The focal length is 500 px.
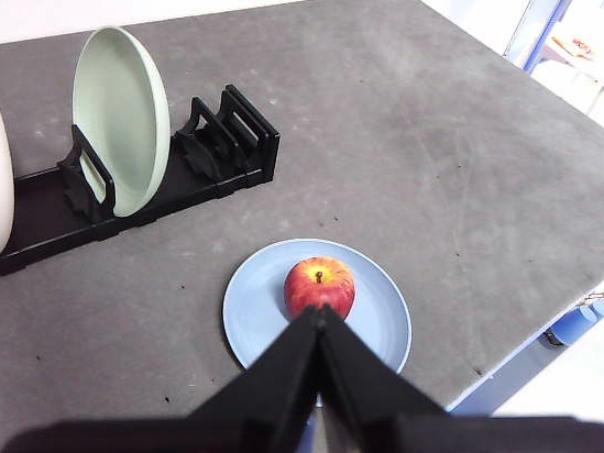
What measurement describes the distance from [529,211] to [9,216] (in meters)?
0.65

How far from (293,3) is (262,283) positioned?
0.70 metres

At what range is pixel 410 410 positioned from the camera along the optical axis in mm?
80

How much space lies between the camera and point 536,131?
869 mm

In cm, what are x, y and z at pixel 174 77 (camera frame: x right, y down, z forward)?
(-19.7, -23.1, 77.8)

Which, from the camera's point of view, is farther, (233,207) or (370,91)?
(370,91)

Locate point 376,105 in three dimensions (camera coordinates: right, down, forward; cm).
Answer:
(12.6, -20.5, 83.3)

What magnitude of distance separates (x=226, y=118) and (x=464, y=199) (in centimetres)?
35.7

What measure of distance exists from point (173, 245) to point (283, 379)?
1.656 feet

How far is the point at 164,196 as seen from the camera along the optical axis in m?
0.61

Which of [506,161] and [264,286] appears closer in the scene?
[264,286]

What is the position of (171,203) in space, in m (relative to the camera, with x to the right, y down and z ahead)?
(-0.154, -0.027, 0.594)

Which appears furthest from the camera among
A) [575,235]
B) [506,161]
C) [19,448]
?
[506,161]

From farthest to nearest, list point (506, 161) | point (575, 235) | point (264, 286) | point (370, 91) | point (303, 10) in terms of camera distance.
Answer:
point (303, 10) → point (370, 91) → point (506, 161) → point (575, 235) → point (264, 286)

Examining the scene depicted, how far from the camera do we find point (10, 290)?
0.51m

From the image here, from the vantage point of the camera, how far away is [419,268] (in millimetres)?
617

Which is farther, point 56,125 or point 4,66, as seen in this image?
point 4,66

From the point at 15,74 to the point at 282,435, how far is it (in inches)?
31.19

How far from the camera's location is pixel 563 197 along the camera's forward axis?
762 millimetres

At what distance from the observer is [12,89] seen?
69.5 cm

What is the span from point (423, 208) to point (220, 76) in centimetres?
38.6

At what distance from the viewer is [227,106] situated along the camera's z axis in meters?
0.66

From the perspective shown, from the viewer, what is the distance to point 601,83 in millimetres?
1763
